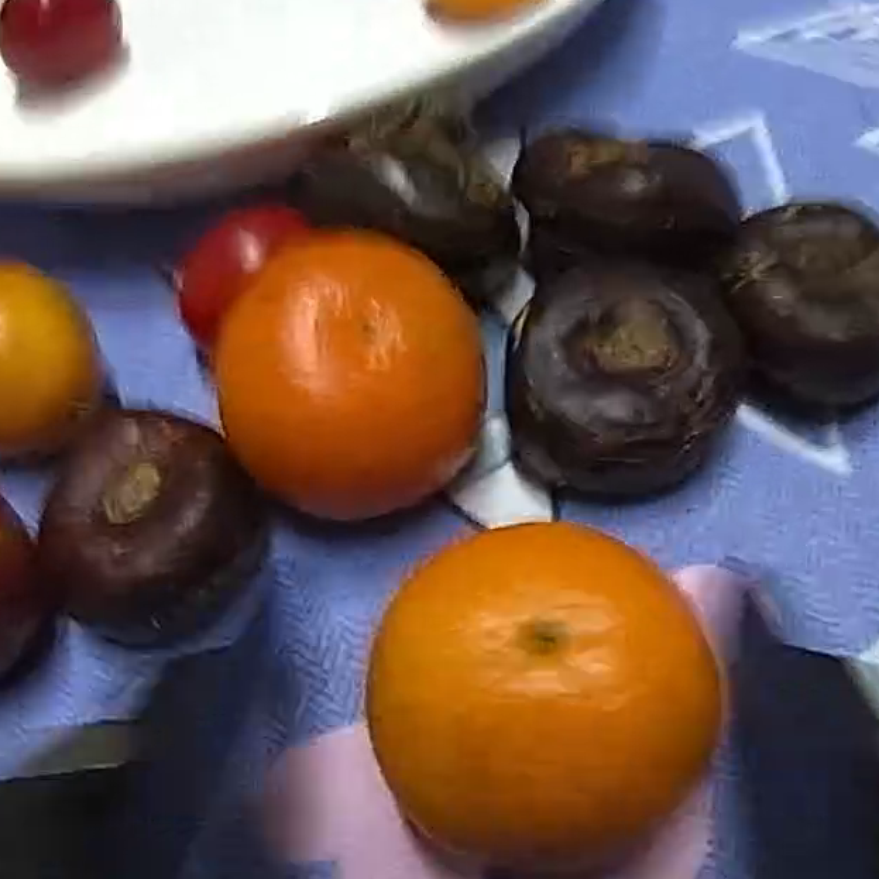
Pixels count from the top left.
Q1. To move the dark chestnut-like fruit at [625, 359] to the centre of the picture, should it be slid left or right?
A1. left

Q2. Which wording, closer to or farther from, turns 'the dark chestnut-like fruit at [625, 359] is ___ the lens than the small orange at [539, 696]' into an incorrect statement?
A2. closer to

